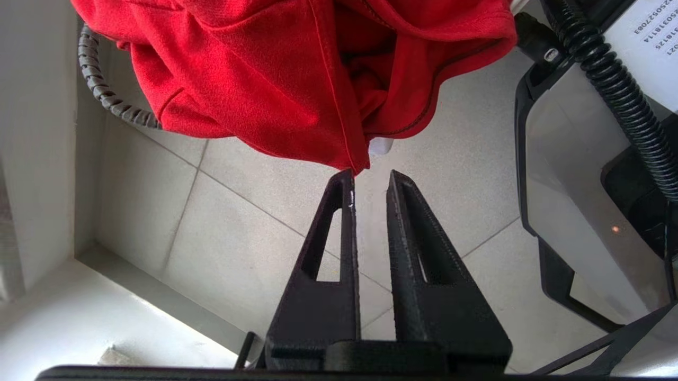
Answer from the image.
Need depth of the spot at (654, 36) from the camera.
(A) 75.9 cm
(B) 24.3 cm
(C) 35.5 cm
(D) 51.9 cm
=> (B)
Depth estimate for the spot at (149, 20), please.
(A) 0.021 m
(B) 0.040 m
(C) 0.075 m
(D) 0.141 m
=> (D)
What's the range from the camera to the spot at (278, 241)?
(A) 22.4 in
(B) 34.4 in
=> (B)
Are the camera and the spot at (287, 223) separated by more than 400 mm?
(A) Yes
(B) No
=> (A)
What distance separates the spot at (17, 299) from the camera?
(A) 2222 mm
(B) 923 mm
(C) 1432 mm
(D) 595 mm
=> (B)
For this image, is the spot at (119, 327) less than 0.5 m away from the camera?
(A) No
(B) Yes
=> (A)
